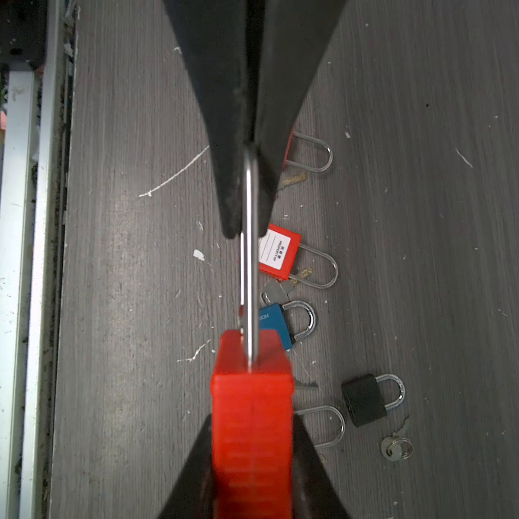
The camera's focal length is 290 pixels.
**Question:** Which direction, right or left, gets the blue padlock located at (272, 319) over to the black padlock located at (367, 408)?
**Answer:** right

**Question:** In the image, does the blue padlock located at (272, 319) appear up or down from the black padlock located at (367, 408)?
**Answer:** up

